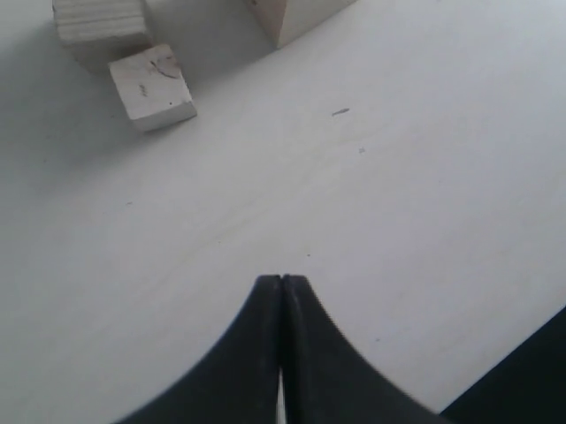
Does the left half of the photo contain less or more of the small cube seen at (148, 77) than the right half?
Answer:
more
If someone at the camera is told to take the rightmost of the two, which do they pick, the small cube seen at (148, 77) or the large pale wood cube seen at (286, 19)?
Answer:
the large pale wood cube
